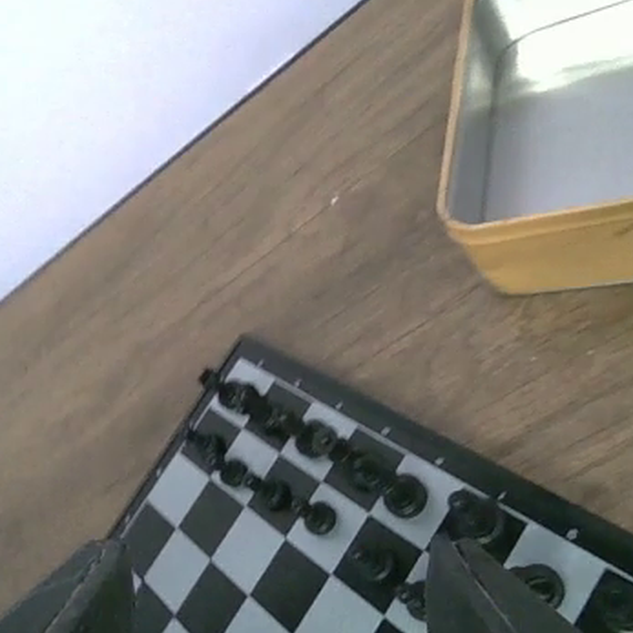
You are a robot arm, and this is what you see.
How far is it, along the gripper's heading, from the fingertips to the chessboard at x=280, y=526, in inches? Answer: 7.8
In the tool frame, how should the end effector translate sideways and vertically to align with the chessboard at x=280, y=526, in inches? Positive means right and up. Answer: [0.1, -6.3]
